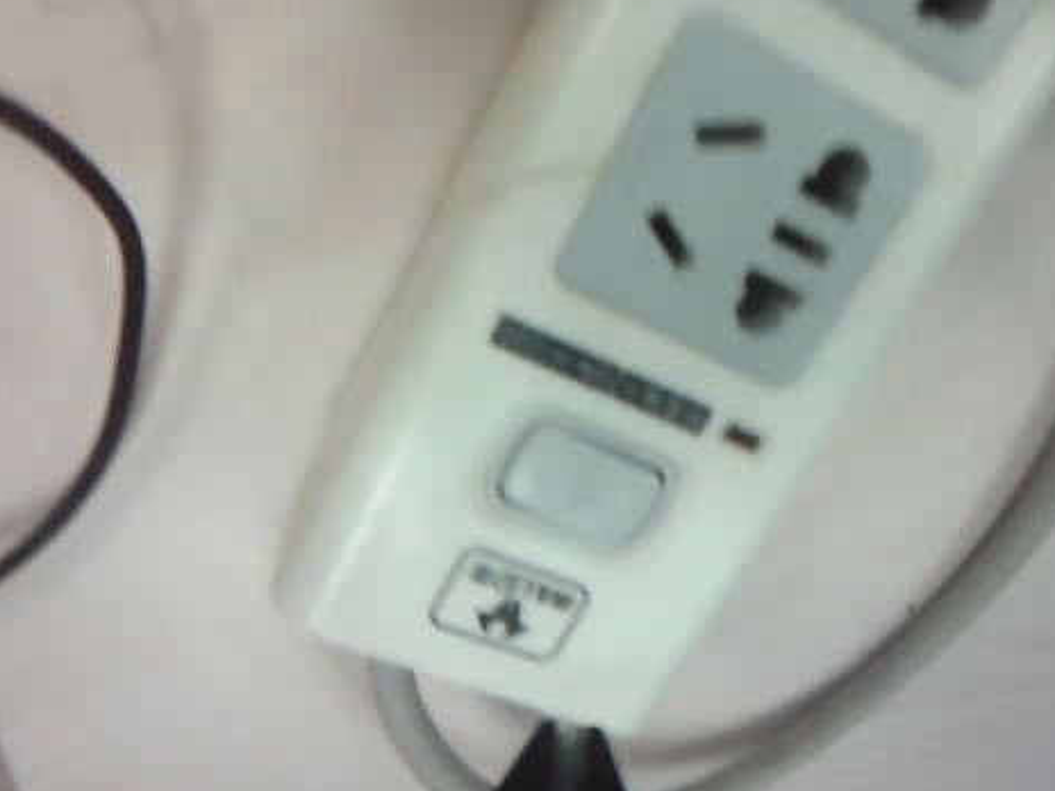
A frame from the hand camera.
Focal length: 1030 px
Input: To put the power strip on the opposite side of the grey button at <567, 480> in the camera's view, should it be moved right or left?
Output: left
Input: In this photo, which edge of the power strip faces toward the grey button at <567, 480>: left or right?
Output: left
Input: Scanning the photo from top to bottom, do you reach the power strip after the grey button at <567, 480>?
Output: no
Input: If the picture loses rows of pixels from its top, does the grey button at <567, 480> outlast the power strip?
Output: yes
